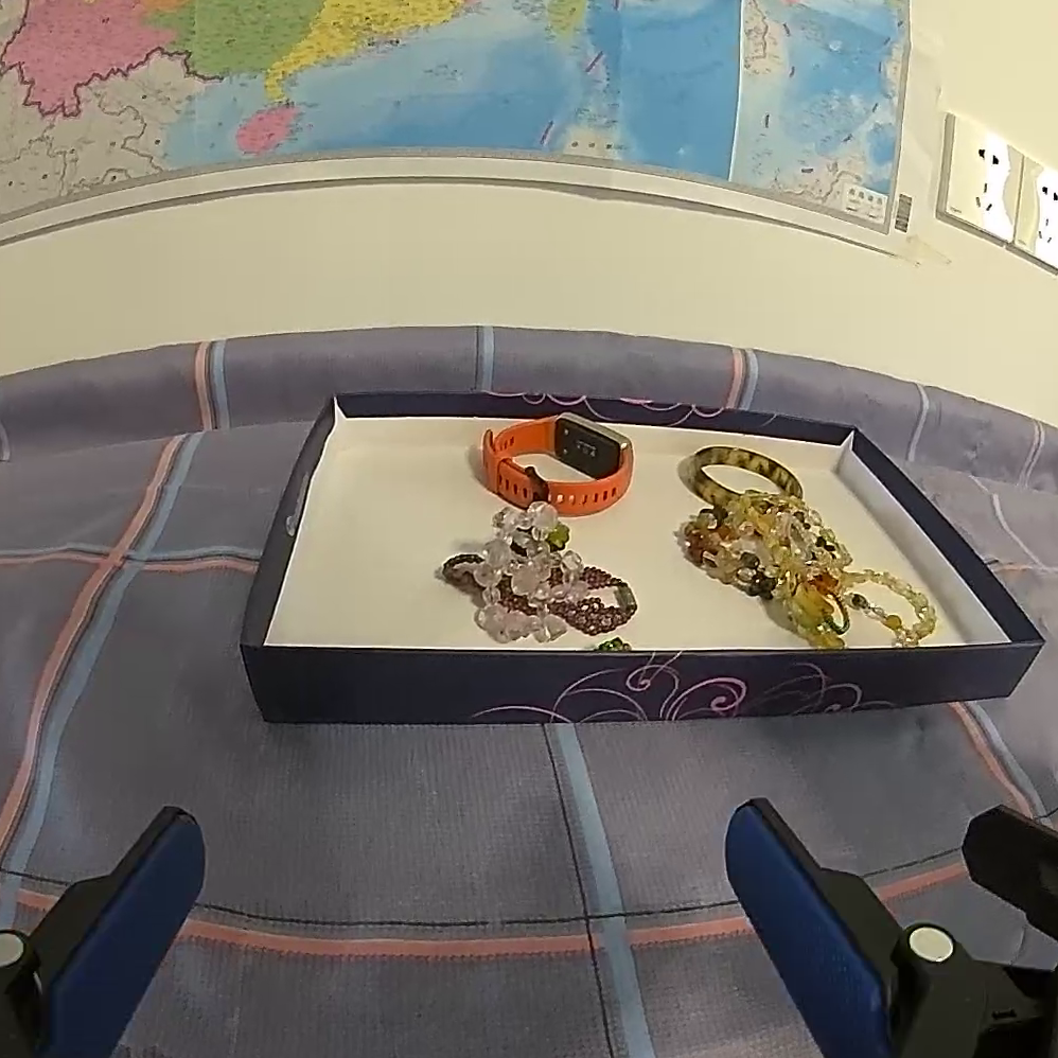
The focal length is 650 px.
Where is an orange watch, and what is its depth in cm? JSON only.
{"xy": [589, 447], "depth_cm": 29.9}
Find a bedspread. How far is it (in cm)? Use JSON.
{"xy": [465, 1021], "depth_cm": 12.7}
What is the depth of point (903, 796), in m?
0.17
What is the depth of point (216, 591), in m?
0.24
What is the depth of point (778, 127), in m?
0.28
